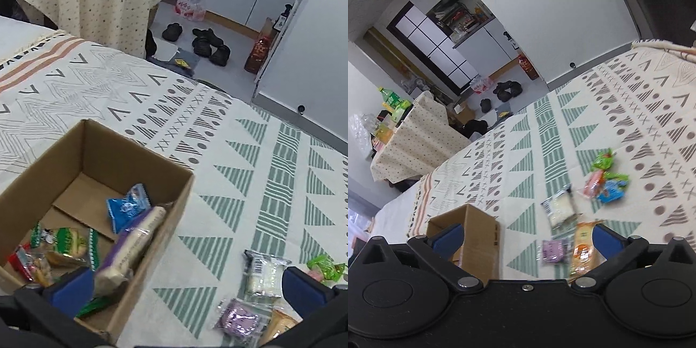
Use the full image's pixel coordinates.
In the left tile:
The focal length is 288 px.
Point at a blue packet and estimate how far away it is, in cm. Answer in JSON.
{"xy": [127, 207], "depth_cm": 33.3}
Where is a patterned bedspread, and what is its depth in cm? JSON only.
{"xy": [230, 159], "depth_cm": 51.2}
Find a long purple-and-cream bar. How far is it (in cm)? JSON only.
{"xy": [132, 242], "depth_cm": 27.1}
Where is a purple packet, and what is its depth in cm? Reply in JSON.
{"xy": [240, 318], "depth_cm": 30.9}
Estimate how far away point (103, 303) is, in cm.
26.5
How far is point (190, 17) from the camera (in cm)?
213.2
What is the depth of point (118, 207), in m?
0.331
